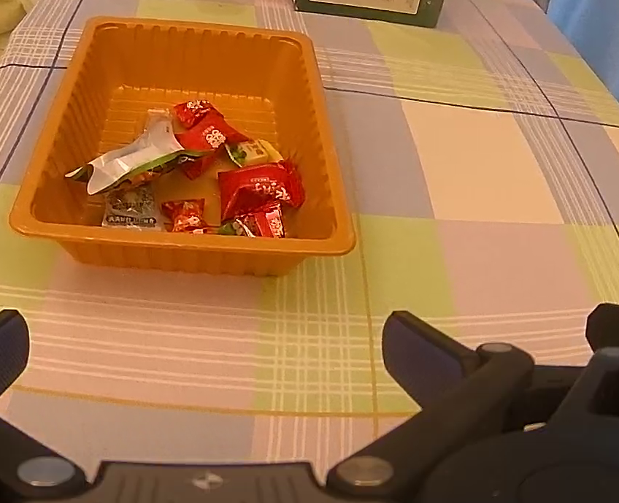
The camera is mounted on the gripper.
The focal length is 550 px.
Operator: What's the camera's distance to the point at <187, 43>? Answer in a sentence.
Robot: I'd estimate 18.9 inches.
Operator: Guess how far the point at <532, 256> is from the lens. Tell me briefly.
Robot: Roughly 18.3 inches.
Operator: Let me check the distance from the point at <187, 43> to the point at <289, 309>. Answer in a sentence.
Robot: I get 10.9 inches.
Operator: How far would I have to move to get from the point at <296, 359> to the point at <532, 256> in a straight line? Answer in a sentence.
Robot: My estimate is 9.6 inches.
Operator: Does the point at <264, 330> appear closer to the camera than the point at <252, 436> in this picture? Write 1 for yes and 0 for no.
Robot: 0
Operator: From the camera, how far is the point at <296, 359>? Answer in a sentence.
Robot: The point at <296, 359> sits about 14.1 inches away.
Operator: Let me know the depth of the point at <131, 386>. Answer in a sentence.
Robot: It's about 12.5 inches away.
